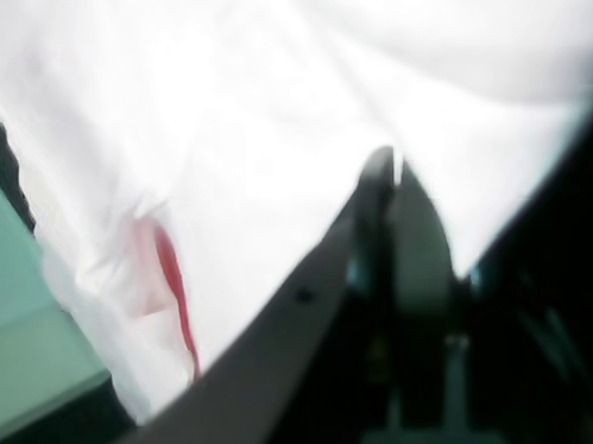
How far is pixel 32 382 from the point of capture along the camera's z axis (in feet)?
2.46

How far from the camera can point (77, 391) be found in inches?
29.75

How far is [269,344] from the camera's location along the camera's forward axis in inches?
3.04

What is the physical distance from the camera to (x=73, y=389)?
2.472 feet

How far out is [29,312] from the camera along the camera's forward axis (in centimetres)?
78.2

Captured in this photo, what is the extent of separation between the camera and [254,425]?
2.56 inches

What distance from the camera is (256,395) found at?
0.07m

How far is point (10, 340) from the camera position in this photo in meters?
0.77
